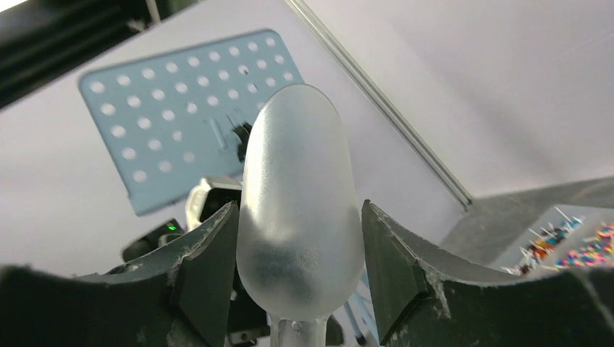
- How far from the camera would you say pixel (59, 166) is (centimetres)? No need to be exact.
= 70
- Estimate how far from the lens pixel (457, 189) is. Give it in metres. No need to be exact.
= 0.92
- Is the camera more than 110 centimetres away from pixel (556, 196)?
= no
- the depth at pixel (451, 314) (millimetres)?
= 56
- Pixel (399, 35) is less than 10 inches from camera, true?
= no
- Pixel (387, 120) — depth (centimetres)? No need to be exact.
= 94
